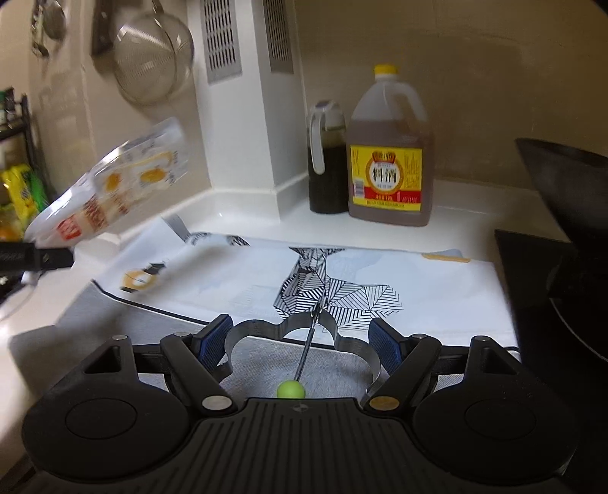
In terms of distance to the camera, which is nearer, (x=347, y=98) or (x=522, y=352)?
(x=522, y=352)

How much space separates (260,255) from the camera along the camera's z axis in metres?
0.362

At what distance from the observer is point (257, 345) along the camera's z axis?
23.3cm

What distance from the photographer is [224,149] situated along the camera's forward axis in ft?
1.585

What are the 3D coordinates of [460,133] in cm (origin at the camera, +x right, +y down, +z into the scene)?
(28.0, -21.3, 41.2)

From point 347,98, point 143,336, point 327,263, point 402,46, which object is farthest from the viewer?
point 347,98

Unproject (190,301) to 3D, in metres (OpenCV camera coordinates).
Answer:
(-0.122, 0.051, 0.297)

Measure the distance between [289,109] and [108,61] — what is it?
0.330 meters

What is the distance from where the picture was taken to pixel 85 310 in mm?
290

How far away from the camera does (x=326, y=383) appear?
189 millimetres

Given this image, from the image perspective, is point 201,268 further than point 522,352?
Yes

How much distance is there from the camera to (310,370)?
202 millimetres

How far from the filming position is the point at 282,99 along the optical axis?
44.9 centimetres

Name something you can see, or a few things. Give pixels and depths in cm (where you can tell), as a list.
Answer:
- green-knobbed handle (291, 390)
- metal egg-ring mould (300, 334)
- black wok (566, 182)
- cooking-wine jug (390, 163): 39.1 cm
- dark sauce bottle (327, 163): 45.2 cm

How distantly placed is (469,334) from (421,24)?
49.0cm

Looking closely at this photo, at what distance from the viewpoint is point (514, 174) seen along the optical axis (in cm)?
39.5

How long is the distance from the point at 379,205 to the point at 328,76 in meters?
0.275

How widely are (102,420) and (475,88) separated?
56.4 cm
